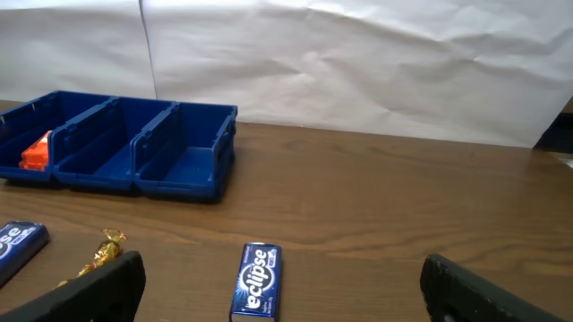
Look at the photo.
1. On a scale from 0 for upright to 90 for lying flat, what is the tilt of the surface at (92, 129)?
1 deg
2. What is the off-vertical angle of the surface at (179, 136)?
2 deg
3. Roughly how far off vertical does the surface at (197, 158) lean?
89 deg
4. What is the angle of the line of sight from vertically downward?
60 deg
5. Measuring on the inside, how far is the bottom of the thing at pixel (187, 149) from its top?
8.2 centimetres
